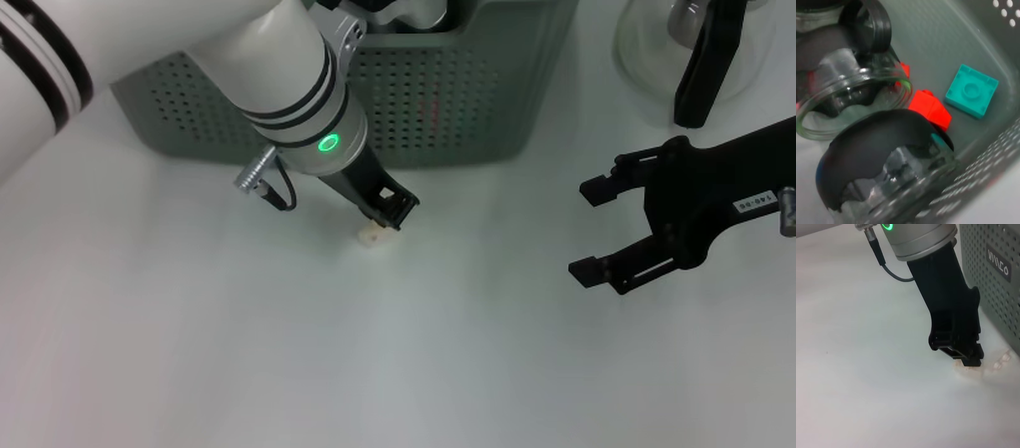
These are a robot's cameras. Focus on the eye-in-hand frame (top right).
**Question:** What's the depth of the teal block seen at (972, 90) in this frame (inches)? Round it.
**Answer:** That's 9 in.

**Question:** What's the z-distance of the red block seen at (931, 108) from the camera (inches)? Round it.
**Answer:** Close to 8 in.

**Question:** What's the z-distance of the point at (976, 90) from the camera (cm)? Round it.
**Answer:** 22 cm or so.

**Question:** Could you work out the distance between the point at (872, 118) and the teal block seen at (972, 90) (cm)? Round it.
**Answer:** 10 cm

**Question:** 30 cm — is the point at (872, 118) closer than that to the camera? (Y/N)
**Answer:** Y.

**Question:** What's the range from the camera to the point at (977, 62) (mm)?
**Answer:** 235 mm.

